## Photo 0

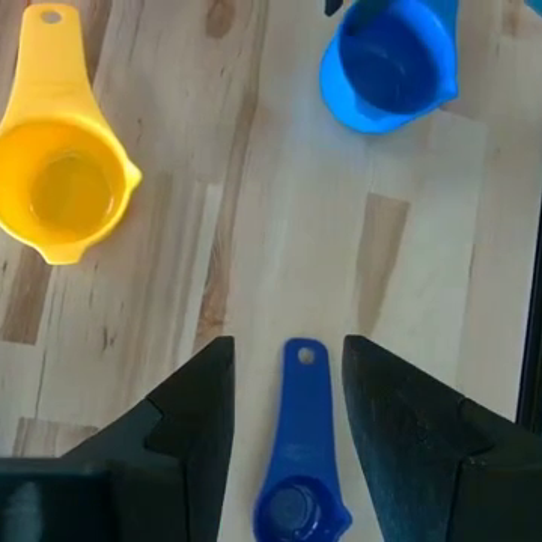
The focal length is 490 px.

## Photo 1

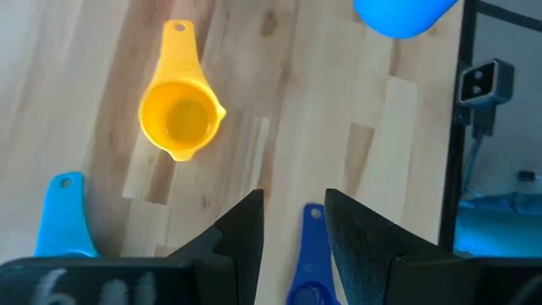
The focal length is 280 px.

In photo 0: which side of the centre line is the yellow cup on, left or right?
Left.
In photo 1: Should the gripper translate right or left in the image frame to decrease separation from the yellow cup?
Left.
